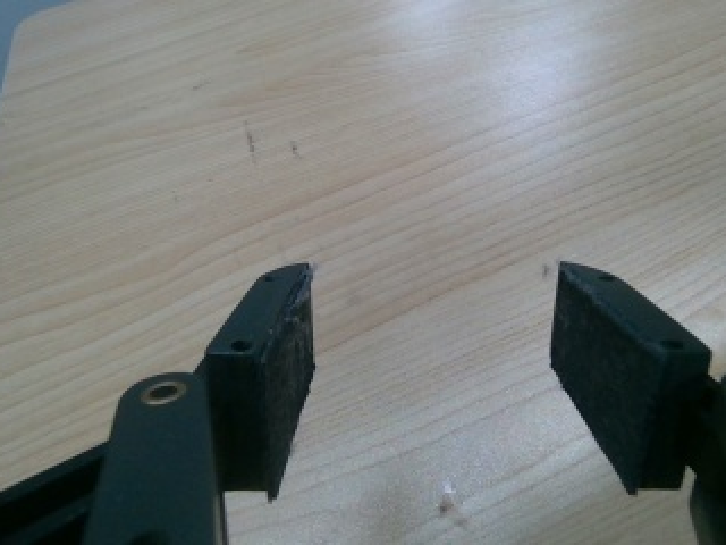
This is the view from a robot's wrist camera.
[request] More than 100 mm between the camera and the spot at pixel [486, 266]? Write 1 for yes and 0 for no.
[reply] 1
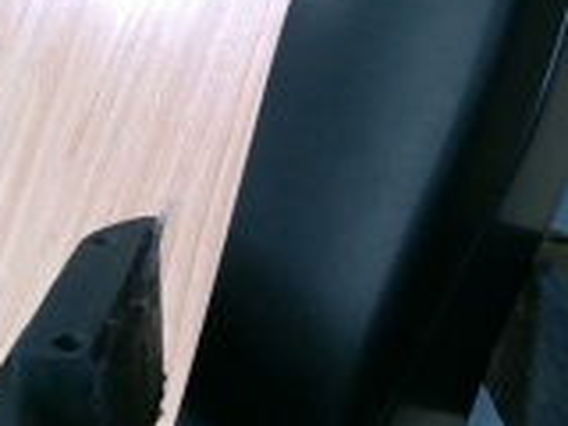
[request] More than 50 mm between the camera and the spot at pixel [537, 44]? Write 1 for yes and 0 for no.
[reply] 1
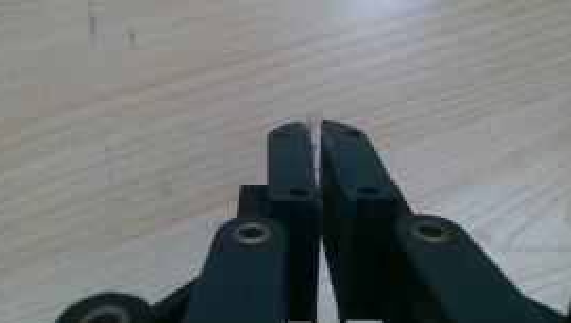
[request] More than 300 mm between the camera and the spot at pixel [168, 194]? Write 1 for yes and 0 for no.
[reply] 0
